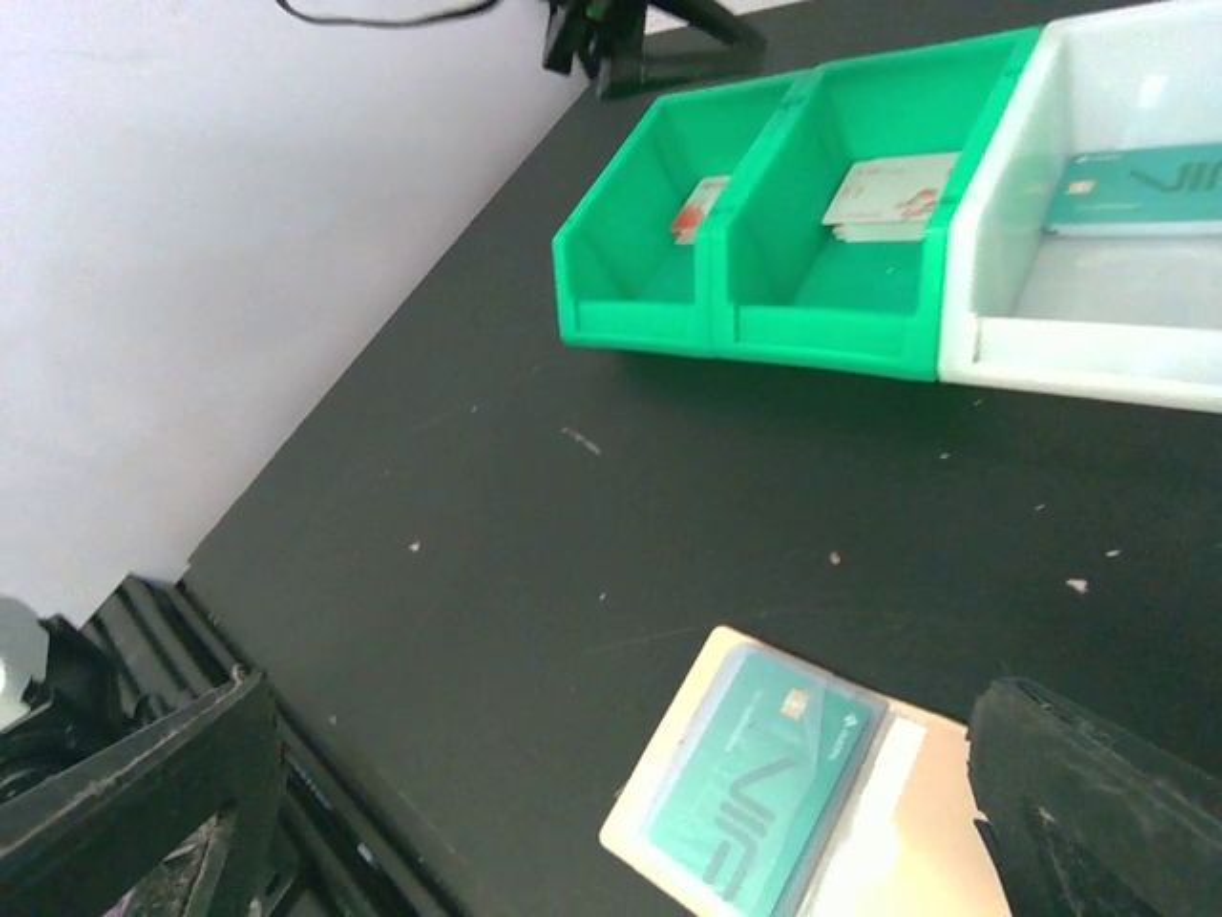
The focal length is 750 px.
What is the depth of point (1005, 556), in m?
0.298
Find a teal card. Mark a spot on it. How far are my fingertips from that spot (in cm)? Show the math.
Where the fingertips would meet: pixel (625, 721), depth ≈ 9.6 cm
Teal card: pixel (778, 744), depth ≈ 28.6 cm
Forward = object depth - fingertip depth = 28.6 - 9.6 = 19.0 cm
Right of the fingertips ≈ 6.4 cm
Down from the fingertips ≈ 7.6 cm
Total distance = sqrt(forward^2 + right^2 + down^2) = sqrt(19.0^2 + 6.4^2 + 7.6^2) = 21.4 cm
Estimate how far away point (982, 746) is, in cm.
8.9
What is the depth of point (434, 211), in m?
0.781
